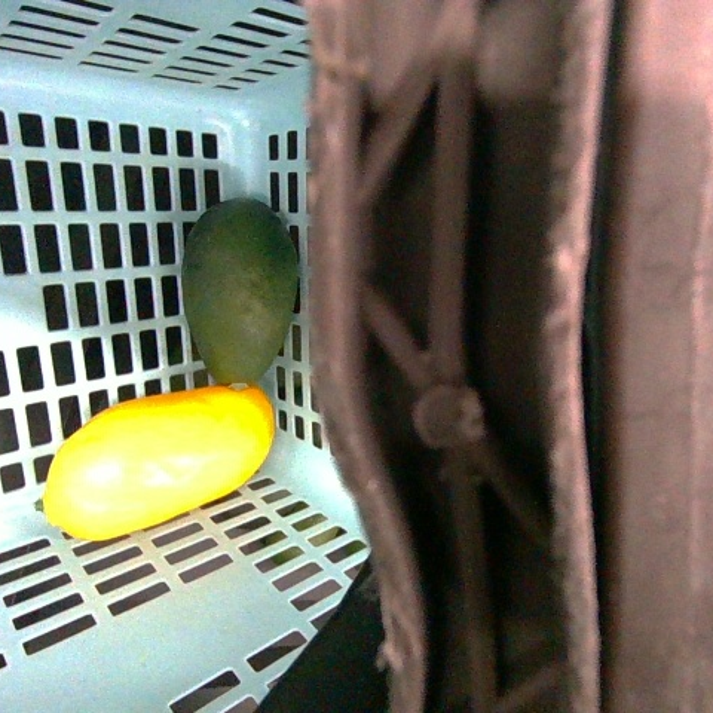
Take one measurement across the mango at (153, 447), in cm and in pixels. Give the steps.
Real size ≈ 5.9 cm
Opposite edges: (136, 398), (179, 516)
Size in the image = √((179 - 136)² + (516 - 398)²) = 126 px
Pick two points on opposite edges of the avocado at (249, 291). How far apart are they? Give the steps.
Real size ≈ 5.1 cm
Opposite edges: (183, 291), (297, 291)
Size in the image = 297 - 183 = 114 px
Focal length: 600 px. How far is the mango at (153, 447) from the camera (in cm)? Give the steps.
Distance from the camera = focal length × real size / size in the image = 600 × 5.9 / 126 = 28.1 cm
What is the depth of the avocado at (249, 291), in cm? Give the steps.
Distance from the camera = focal length × real size / size in the image = 600 × 5.1 / 114 = 26.8 cm
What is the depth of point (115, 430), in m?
0.262
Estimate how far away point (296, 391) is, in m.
0.311
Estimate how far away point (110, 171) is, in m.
0.270
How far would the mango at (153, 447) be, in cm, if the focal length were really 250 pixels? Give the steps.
Distance from the camera = focal length × real size / size in the image = 250 × 5.9 / 126 = 11.7 cm
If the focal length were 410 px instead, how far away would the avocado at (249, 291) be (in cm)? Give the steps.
Distance from the camera = focal length × real size / size in the image = 410 × 5.1 / 114 = 18.3 cm
